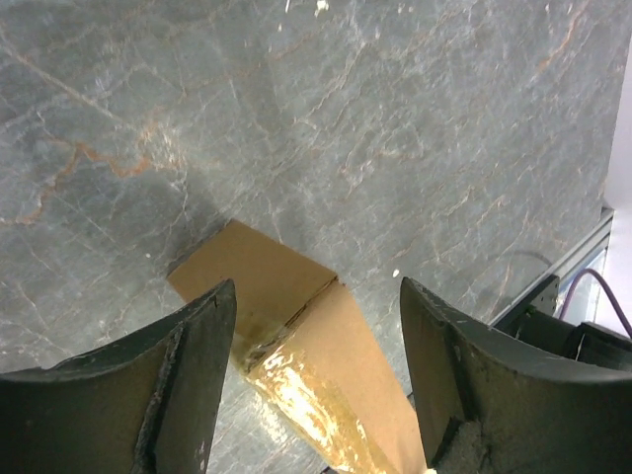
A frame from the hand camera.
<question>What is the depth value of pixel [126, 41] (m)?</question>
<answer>0.166 m</answer>
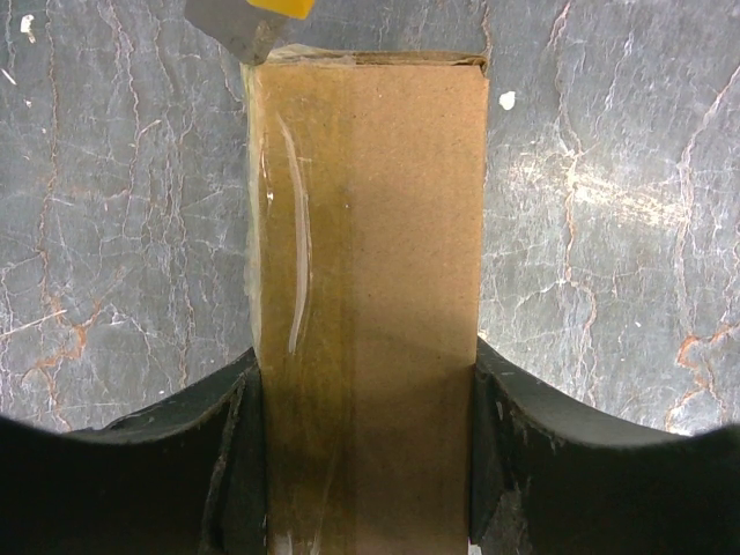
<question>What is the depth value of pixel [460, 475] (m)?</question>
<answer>0.107 m</answer>
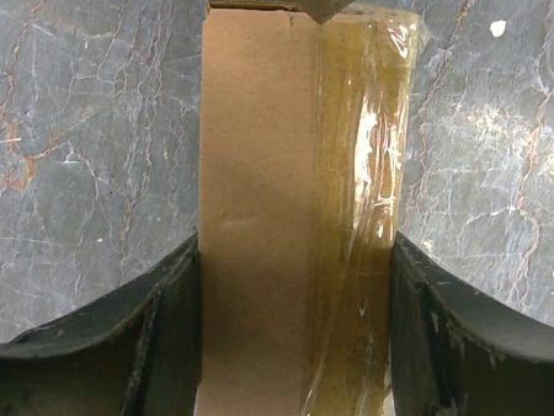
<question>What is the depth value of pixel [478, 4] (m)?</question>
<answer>0.196 m</answer>
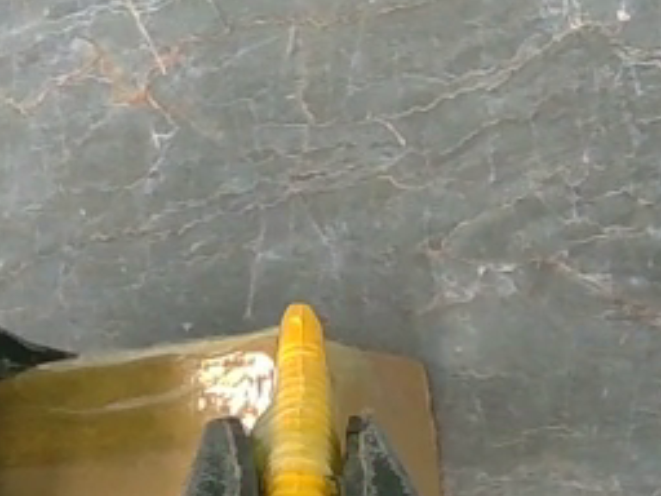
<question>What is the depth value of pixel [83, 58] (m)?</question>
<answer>0.379 m</answer>
